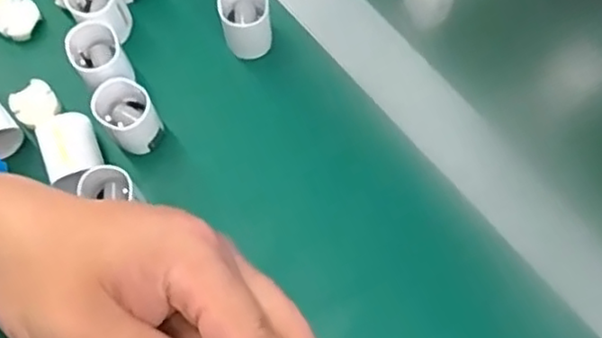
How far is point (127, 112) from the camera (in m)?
0.357
